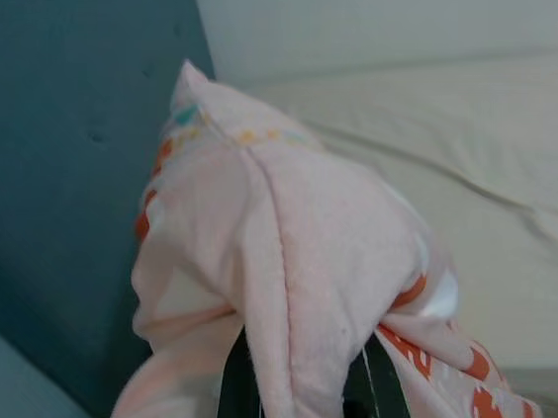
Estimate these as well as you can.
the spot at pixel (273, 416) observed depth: 6.2 centimetres.
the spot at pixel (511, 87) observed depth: 90.3 centimetres.
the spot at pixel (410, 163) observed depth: 77.4 centimetres.
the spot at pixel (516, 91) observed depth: 89.3 centimetres.
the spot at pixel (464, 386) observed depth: 13.7 centimetres.
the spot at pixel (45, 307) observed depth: 39.0 centimetres.
